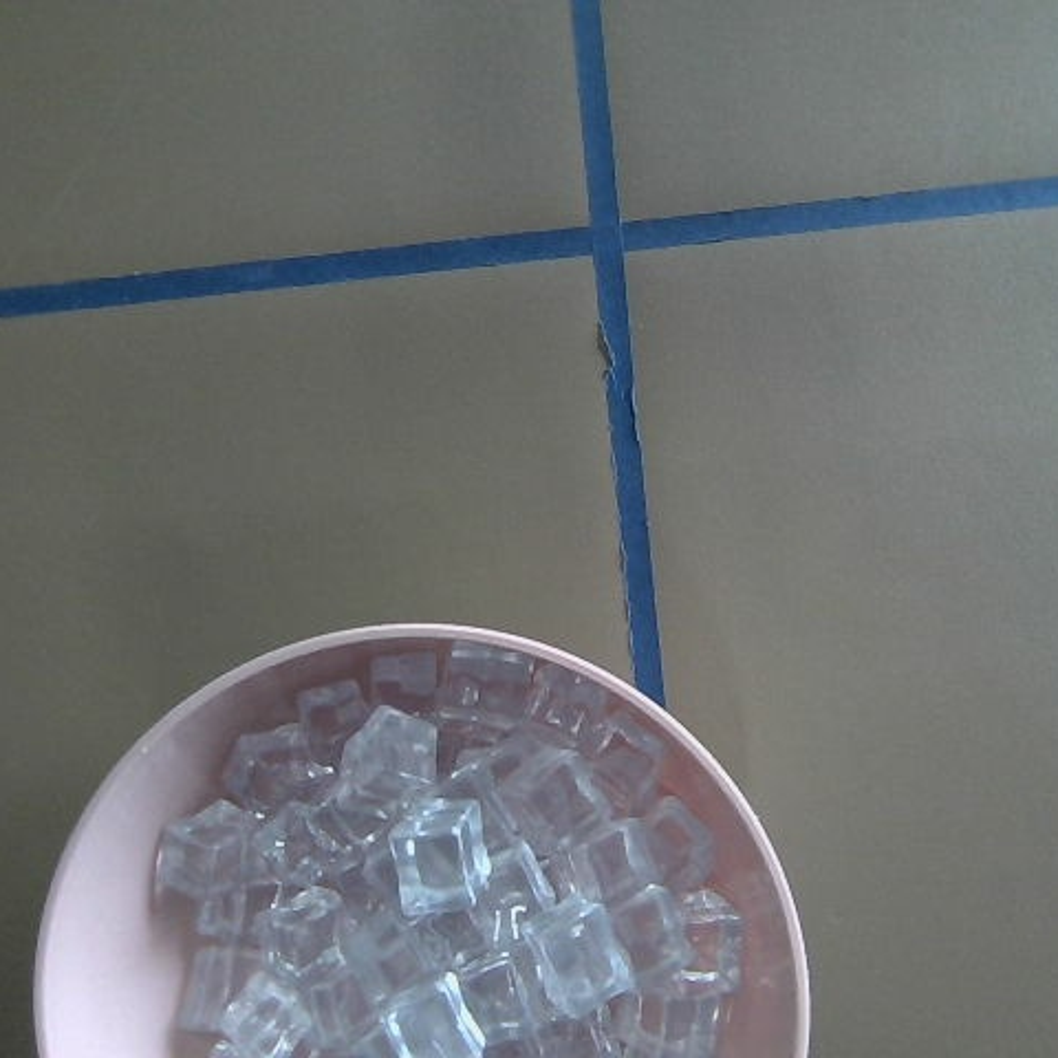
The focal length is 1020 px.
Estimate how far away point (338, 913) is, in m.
0.311
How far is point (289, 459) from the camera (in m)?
0.358
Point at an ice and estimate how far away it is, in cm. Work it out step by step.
Pixel: (441, 882)
Edge pixels: (429, 798), (450, 910)
Size in pixels = sqrt((450 - 429)^2 + (910 - 798)^2) = 114 px
Real size: about 3.1 cm
Distance = focal length * real size / size in pixels = 1020 * 3.1 / 114 = 27.7 cm
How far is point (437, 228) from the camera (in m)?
0.354
